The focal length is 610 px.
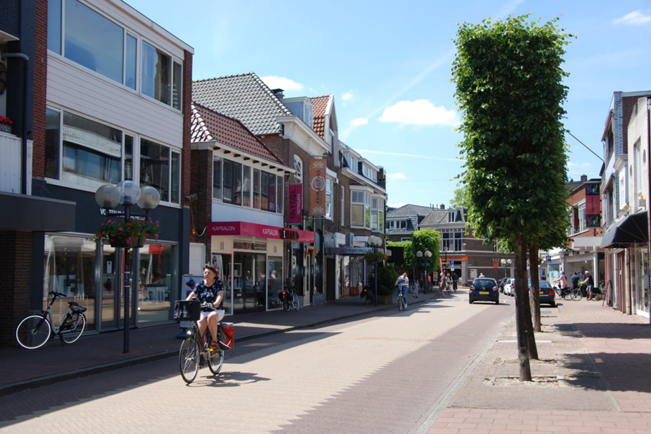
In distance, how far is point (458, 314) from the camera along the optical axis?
2577 centimetres

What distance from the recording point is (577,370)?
32.9 ft

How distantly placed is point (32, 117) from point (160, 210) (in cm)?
551

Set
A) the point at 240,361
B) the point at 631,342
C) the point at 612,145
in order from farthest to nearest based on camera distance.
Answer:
1. the point at 612,145
2. the point at 631,342
3. the point at 240,361

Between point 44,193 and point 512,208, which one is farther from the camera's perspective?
point 44,193

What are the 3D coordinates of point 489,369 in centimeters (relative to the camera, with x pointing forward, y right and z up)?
(1031, 278, -259)

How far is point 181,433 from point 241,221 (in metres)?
14.6

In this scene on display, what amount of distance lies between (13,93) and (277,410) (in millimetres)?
9450

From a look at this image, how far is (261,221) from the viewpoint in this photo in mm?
23957

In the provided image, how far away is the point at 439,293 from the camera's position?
46.8m

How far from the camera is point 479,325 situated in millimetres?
20144

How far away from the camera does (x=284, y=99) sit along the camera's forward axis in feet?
99.5

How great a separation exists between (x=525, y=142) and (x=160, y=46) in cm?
1220

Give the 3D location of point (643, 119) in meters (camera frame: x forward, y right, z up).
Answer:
(18.16, 9.50, 2.91)

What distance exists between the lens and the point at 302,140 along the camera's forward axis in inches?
1136

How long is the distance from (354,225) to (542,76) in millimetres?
28956

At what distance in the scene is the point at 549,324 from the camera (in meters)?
19.6

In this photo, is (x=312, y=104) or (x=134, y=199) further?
(x=312, y=104)

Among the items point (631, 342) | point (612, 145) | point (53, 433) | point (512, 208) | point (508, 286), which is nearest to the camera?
point (53, 433)

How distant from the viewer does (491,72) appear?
31.6 feet

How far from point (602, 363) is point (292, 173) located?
17.5m

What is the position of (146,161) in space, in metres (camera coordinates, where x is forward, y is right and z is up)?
(17.32, -5.13, 1.59)

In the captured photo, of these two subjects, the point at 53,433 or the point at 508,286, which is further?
the point at 508,286
